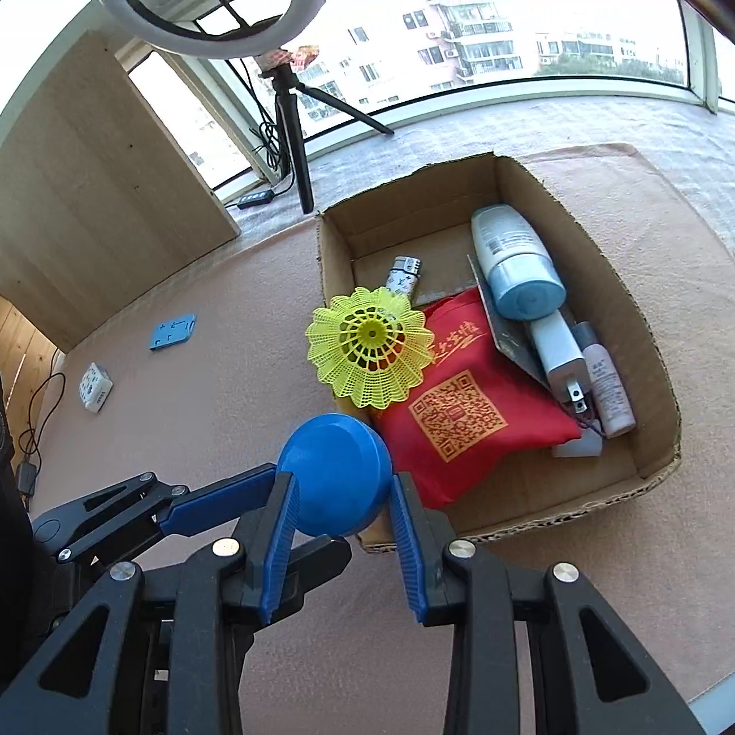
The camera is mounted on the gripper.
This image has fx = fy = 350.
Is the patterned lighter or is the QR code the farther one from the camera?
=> the patterned lighter
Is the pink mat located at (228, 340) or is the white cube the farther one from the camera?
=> the white cube
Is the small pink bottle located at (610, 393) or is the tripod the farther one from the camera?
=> the tripod
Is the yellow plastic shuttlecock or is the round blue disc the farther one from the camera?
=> the yellow plastic shuttlecock
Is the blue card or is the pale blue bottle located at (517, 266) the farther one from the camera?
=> the blue card
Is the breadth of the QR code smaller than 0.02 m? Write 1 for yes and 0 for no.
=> 0
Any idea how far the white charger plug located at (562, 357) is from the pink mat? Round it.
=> about 0.30 m
